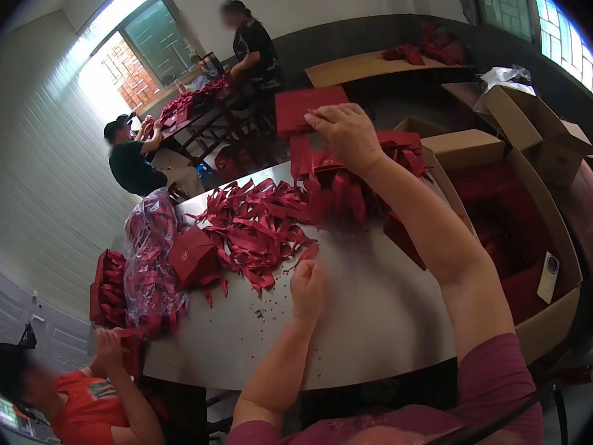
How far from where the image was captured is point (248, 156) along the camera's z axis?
182.4 cm

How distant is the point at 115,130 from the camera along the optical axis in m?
1.261

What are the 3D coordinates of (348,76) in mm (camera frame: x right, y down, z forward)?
(421, -1169, 1522)

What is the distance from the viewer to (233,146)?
72.39 inches

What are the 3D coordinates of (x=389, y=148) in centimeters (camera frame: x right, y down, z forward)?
(20.2, -16.3, 44.9)

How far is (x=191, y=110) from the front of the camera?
57.83 inches

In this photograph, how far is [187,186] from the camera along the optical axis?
1.828 m

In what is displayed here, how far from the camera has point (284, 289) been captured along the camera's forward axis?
51.5 centimetres

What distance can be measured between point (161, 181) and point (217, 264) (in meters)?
1.281

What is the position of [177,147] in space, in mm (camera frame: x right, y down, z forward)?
(-1191, -770, 1992)

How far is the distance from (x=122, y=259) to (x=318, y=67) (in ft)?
7.353

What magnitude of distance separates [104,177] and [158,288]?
1611mm

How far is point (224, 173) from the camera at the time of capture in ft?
6.385

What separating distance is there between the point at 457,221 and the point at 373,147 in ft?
0.545

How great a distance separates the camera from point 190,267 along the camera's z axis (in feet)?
1.841

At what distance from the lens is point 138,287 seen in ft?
1.721
